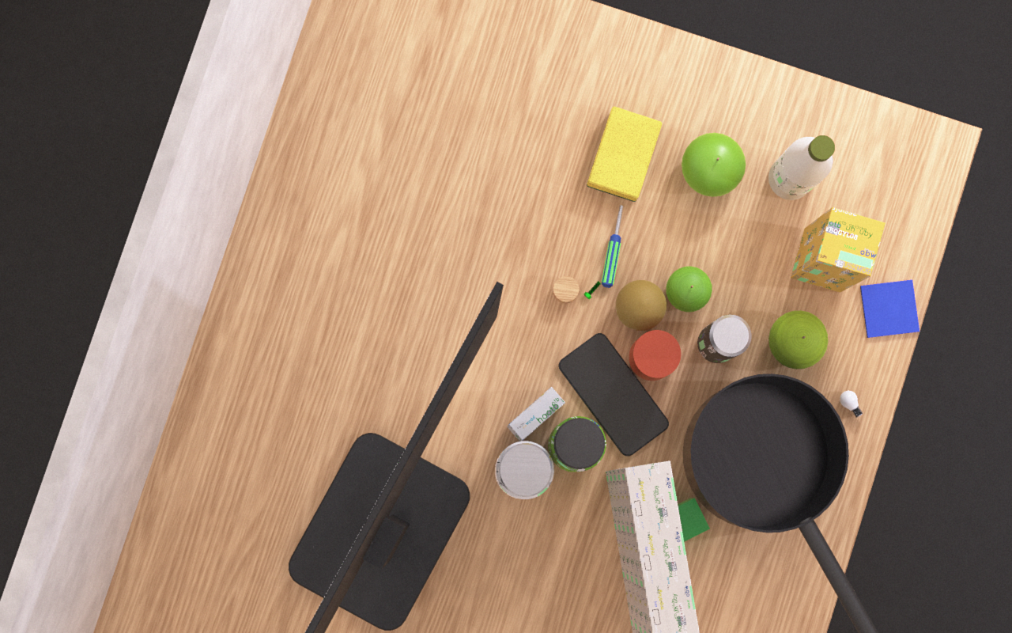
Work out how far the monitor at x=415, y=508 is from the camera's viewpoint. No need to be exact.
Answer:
2.5m
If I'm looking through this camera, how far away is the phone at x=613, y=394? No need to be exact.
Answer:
2.6m
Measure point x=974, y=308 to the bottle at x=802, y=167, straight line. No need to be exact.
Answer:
1.1m
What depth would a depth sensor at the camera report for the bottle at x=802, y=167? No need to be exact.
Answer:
2.4m
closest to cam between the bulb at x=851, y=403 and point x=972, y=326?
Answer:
The bulb at x=851, y=403
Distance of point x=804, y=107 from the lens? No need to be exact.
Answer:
2.6m
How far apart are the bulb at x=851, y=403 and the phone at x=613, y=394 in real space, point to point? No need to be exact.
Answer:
0.3m
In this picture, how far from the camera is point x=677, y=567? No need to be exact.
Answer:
2.3m
